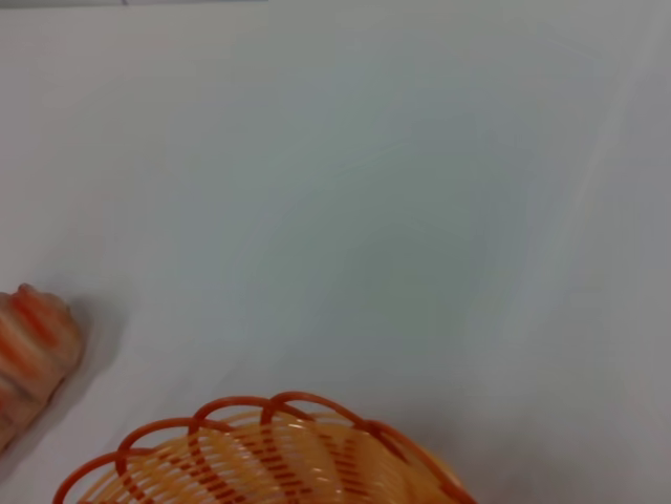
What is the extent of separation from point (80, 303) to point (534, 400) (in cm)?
26.4

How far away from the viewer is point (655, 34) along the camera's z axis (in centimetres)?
32.0

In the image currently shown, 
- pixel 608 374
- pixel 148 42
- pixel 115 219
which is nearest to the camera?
pixel 608 374

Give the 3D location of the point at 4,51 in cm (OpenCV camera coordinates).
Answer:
(-31.9, -19.0, 60.5)

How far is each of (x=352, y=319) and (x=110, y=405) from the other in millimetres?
135

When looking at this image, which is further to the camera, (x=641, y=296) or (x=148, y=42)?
(x=148, y=42)

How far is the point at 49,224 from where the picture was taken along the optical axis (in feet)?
1.42

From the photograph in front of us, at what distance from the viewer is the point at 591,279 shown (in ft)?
0.87

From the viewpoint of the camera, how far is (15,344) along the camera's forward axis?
321 mm

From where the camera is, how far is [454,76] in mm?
358

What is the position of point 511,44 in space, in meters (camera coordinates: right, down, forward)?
(0.093, -0.115, 0.354)

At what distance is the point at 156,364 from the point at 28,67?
372 millimetres

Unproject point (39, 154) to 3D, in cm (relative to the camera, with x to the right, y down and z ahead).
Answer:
(-22.9, -7.4, 48.4)

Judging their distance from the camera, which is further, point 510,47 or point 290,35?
point 290,35

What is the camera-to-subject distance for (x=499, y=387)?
0.26 meters

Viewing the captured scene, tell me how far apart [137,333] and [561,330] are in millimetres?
219

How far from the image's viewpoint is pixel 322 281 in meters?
0.32

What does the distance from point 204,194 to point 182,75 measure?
0.13 m

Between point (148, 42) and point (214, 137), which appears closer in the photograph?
point (214, 137)

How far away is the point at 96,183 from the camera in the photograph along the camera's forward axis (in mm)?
436

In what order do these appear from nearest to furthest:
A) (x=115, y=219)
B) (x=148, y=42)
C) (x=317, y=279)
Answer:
(x=317, y=279), (x=115, y=219), (x=148, y=42)

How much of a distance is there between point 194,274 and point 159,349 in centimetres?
4.5

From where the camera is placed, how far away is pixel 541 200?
0.29 metres
